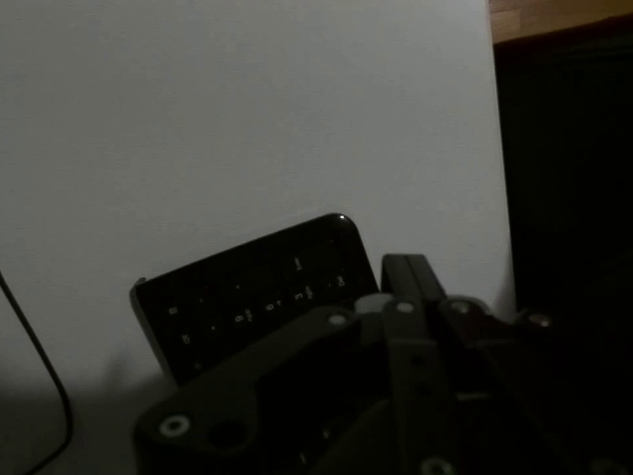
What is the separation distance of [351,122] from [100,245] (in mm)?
173

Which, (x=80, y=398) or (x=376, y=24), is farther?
(x=80, y=398)

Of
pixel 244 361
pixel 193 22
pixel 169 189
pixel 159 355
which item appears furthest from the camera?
pixel 159 355

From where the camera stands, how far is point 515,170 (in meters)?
0.294

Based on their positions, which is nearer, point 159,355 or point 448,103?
point 448,103

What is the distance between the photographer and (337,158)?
0.958 feet

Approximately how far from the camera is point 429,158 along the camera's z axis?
0.960 feet

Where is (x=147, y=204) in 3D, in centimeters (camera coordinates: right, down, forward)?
(-10.4, -2.0, 29.7)

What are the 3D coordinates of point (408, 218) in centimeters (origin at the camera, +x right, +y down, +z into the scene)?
(5.7, -1.2, 30.1)

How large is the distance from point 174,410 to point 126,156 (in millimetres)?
233

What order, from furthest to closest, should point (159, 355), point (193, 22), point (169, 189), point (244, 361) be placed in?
point (159, 355) → point (169, 189) → point (193, 22) → point (244, 361)

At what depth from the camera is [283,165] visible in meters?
0.293

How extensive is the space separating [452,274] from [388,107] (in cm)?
11.2

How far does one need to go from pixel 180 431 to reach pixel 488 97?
0.263 metres

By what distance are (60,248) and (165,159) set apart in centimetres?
8.8

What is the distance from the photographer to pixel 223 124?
0.940ft

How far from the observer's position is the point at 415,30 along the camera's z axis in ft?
0.905

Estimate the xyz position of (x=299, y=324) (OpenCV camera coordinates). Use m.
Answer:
(-0.004, 0.022, 0.119)

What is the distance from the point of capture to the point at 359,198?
0.298 m

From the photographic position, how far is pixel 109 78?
0.279 meters

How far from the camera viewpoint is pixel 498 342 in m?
0.106

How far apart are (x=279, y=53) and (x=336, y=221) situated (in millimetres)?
102
